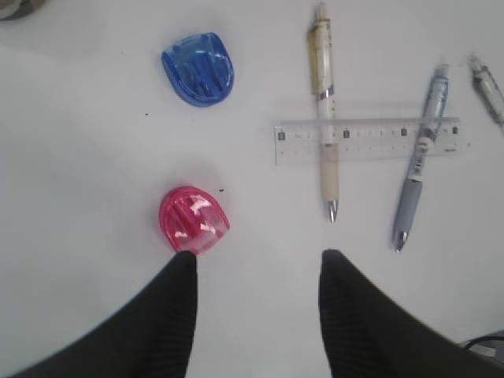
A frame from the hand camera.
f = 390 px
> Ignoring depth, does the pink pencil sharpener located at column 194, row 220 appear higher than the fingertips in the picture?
Yes.
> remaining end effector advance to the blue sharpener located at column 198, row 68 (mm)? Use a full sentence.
In the gripper's forward direction, the gap from the tips to the blue sharpener located at column 198, row 68 measures 129 mm.
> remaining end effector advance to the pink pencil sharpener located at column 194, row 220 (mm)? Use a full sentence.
In the gripper's forward direction, the gap from the tips to the pink pencil sharpener located at column 194, row 220 measures 102 mm.
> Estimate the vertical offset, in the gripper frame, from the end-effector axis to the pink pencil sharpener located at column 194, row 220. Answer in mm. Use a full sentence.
For the arm to point straight at the pink pencil sharpener located at column 194, row 220, its up/down shift in the end effector's frame is 33 mm down.
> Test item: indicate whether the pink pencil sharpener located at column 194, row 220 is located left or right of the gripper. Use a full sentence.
For alignment with the pink pencil sharpener located at column 194, row 220, the direction of travel is left.
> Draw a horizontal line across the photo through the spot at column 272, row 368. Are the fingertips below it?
No.
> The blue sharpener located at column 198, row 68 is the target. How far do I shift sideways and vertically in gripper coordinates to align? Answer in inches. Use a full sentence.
The alignment correction needed for the blue sharpener located at column 198, row 68 in the gripper's own frame is 1.3 in to the left and 2.0 in up.
